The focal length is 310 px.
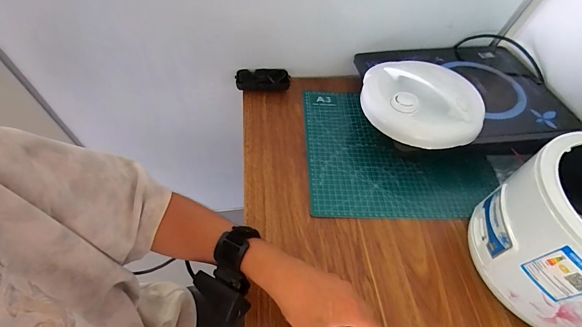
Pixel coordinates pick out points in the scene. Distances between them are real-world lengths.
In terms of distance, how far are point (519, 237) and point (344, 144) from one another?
30.5 centimetres

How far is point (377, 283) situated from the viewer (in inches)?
16.64

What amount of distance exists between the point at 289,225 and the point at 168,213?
17.7 centimetres

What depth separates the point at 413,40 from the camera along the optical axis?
2.196 ft

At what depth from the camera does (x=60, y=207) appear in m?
0.277

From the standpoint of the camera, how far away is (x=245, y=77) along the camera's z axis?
66.8 cm

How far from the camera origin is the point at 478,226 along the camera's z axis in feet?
1.383

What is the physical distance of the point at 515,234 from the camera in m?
0.353

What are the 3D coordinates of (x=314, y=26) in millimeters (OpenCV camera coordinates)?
(46, -264, 587)

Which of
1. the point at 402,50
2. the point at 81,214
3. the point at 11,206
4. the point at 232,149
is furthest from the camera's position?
the point at 232,149

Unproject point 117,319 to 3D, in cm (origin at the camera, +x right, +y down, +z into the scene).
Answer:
(-20.6, 18.6, 36.3)

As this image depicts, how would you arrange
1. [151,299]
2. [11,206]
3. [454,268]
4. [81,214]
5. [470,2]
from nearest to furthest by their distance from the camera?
[11,206], [81,214], [454,268], [151,299], [470,2]

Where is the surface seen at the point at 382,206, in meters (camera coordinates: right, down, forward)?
(0.148, 0.070, 0.496)

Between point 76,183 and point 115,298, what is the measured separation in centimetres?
16.3

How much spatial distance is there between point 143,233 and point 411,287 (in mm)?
359

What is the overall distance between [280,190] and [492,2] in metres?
0.565

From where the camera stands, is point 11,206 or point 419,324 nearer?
point 11,206

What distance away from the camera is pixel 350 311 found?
323 millimetres

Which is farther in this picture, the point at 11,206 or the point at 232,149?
the point at 232,149

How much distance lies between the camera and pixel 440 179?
54.5 cm

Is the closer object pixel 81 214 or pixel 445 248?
pixel 81 214

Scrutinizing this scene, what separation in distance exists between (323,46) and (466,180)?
391mm

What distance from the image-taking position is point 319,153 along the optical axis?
1.837 feet
